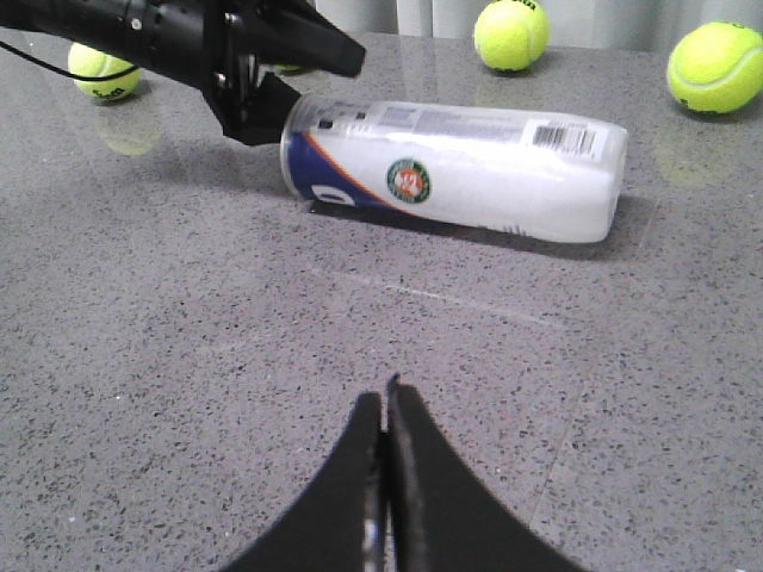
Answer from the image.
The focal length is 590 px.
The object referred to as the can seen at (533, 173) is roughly 8.1in long.
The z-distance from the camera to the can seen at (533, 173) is 12.7in.
